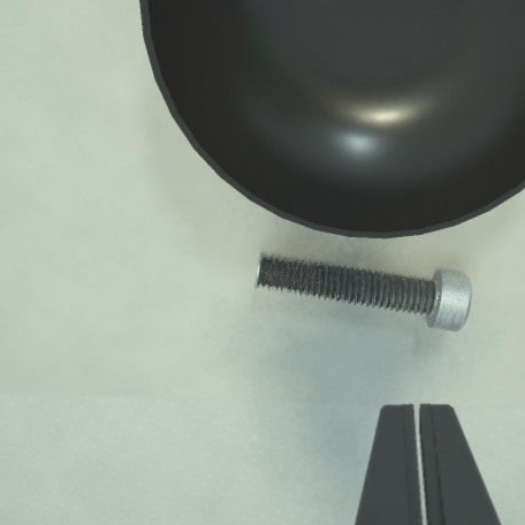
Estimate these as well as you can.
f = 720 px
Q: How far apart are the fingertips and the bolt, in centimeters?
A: 26.7
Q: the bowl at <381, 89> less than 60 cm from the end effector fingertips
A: yes
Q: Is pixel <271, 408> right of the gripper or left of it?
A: left
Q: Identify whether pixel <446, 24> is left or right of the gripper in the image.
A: right
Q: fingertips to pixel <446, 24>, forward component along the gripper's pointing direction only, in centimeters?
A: 24.9
